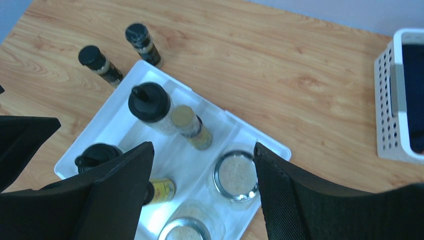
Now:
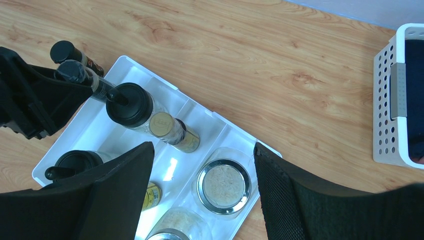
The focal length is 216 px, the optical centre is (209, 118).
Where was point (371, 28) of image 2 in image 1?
[370, 35]
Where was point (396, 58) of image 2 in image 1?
[395, 60]
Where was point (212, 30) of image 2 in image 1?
[223, 38]
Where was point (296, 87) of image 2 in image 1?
[302, 89]
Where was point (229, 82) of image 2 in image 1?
[239, 84]
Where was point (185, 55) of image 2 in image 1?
[197, 60]
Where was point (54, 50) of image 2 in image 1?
[82, 54]
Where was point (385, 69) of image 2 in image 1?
[385, 71]
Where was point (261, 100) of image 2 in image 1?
[269, 101]
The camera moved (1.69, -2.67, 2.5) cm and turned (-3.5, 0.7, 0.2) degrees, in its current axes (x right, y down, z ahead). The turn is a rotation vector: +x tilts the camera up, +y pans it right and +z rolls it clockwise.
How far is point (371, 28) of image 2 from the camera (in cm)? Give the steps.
In image 1: (370, 35)
Lens distortion: small
With the camera's turn undone = (370, 35) rotated by (3.5, -0.7, -0.2) degrees = (370, 20)
Parallax in y = 20 - 28 = -8 px, too small to triangulate
Depth: about 40.4 cm
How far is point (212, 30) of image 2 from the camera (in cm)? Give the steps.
In image 1: (223, 38)
Lens distortion: small
With the camera's turn undone = (223, 38) rotated by (3.5, -0.7, -0.2) degrees = (220, 23)
Parallax in x = 220 - 212 = 8 px, too small to triangulate
Depth: about 44.1 cm
